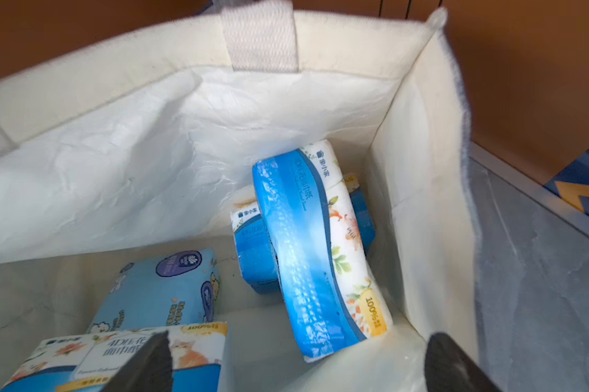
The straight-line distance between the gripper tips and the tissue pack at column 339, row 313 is 14.5 centimetres.
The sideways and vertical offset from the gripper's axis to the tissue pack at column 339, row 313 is 2.5 centimetres to the right and 10.3 centimetres down.
